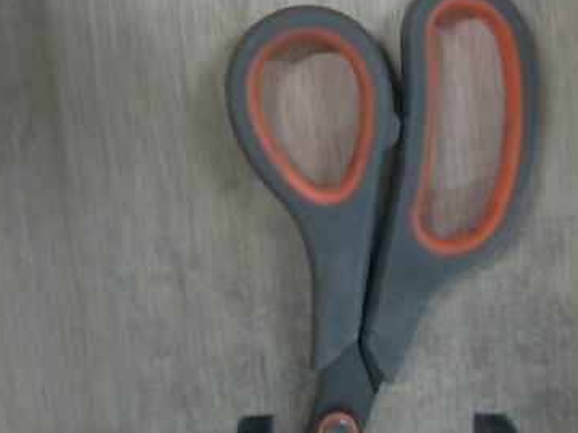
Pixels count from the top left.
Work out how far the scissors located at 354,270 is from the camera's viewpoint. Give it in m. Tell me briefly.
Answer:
That's 0.195 m.
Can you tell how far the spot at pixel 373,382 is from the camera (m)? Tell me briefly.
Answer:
Its depth is about 0.203 m.
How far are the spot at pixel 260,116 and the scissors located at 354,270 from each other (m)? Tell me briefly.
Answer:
My estimate is 0.047 m.
